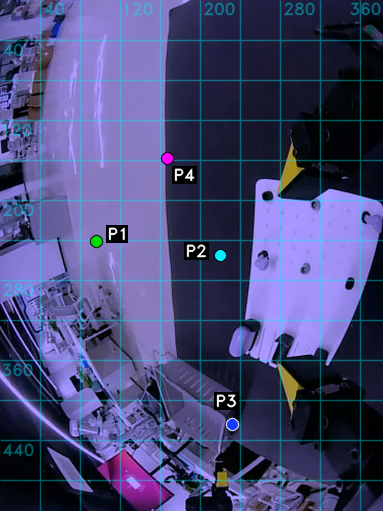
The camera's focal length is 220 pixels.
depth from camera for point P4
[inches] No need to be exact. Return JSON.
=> {"result_in": 14}
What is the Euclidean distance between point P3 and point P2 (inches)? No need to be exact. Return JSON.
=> {"result_in": 21}
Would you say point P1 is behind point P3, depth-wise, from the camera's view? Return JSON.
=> {"result": true}
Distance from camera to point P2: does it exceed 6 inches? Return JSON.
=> {"result": true}
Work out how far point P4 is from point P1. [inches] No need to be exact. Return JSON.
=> {"result_in": 109}
